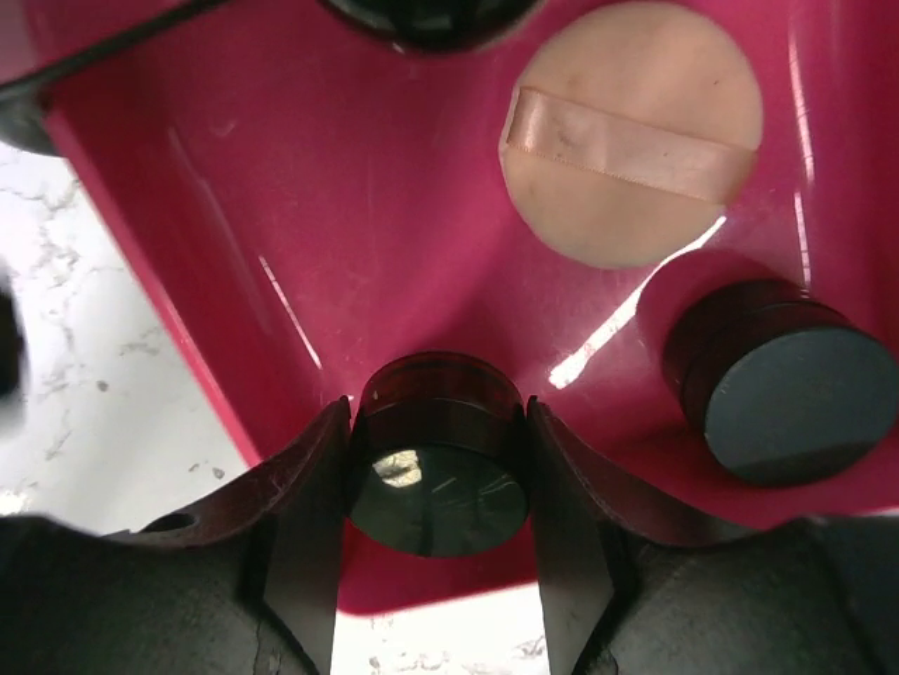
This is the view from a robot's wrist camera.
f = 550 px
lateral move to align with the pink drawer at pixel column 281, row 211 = 4.2 centimetres left.
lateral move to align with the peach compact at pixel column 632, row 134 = 4.4 centimetres right.
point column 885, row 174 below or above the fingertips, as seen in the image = Above.
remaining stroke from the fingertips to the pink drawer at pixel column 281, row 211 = 4.0 centimetres.
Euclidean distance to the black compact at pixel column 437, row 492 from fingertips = 2.9 centimetres.
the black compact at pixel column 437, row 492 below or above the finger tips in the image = Below.
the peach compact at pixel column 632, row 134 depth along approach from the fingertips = 3.4 centimetres.
